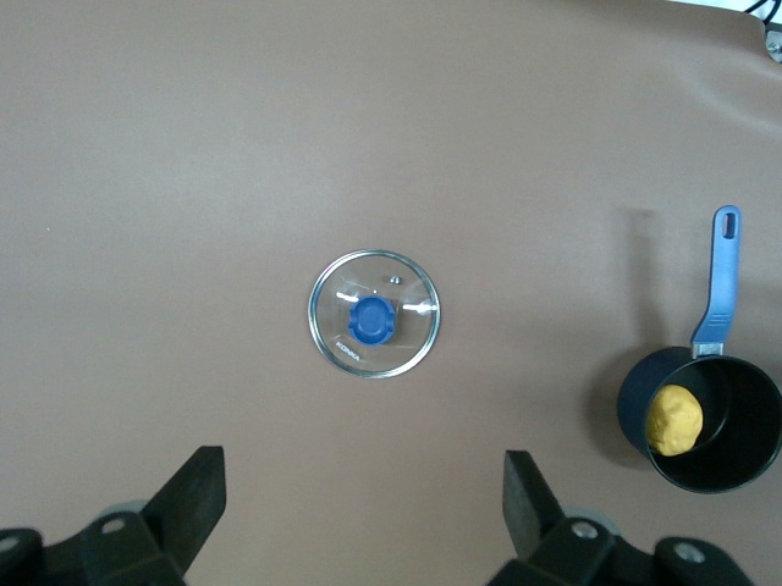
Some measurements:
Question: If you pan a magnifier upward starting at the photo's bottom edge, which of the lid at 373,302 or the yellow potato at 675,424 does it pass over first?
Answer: the yellow potato

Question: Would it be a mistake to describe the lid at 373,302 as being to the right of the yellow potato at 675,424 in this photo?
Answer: yes

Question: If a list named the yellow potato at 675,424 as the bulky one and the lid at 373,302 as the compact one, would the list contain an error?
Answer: yes

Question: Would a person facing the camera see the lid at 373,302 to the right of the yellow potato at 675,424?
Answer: yes

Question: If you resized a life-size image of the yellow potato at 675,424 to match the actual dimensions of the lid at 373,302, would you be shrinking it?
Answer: no

